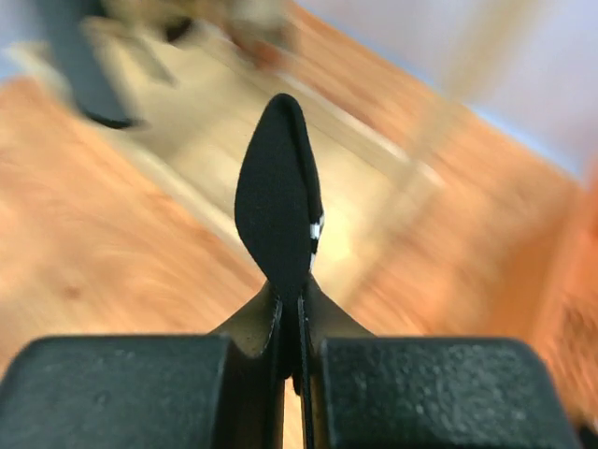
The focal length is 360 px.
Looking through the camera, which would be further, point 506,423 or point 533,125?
point 533,125

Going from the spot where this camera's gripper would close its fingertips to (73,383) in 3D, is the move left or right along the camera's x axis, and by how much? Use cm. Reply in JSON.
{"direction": "left", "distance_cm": 1.8}

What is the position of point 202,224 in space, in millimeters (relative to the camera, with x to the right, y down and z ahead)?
(-120, 2, 471)

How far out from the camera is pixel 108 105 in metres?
0.39

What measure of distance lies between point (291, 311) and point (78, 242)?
0.45m

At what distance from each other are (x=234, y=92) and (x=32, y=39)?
35.6cm

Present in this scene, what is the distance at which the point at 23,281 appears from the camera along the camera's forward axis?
0.42m

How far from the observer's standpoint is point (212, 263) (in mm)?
451

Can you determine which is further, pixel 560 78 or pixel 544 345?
pixel 560 78

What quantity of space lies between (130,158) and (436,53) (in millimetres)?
489

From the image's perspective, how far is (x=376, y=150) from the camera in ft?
1.61

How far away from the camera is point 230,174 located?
50.0cm

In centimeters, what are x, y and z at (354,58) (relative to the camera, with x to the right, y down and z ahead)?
(10.3, -28.4, 62.2)

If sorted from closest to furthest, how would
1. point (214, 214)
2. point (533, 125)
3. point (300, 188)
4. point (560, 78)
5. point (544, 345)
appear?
point (300, 188) < point (544, 345) < point (214, 214) < point (560, 78) < point (533, 125)

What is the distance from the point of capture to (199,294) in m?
0.43

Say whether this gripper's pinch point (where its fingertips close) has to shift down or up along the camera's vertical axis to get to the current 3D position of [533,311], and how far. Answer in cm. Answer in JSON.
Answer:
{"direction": "down", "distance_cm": 5.6}

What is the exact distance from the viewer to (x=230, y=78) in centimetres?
57.8

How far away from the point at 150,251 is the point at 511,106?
56.4cm

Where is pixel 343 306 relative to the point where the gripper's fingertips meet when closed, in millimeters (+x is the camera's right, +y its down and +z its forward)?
(60, 80, 288)

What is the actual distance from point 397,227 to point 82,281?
1.258 ft

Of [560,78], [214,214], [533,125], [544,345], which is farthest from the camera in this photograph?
[533,125]

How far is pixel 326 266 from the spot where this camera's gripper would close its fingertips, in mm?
308

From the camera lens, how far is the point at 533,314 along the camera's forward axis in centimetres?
30.4

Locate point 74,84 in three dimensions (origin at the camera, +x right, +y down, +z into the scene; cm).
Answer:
(-22.8, -14.3, 36.9)

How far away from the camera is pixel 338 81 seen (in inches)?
23.44

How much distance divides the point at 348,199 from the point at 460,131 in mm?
231

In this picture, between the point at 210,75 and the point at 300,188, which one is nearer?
the point at 300,188
